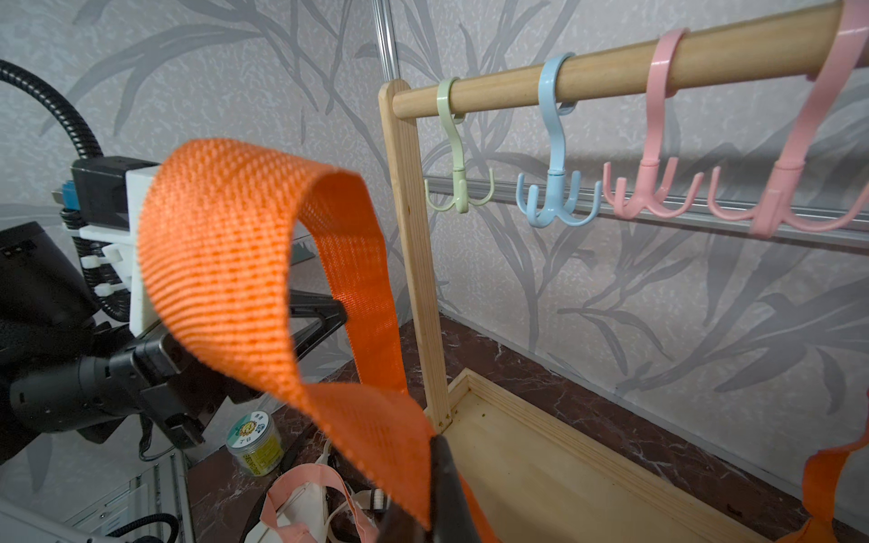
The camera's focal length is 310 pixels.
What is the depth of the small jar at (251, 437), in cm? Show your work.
Physical size ≈ 11.1 cm
Edges: (239, 420), (274, 468)
Apparent size = √((274 - 239)² + (468 - 420)²) = 59 px
Depth = focal length · physical size / apparent size = 310 · 11.1 / 59 = 58.3 cm
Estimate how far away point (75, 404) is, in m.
0.187
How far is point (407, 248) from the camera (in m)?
0.443
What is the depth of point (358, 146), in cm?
77.5
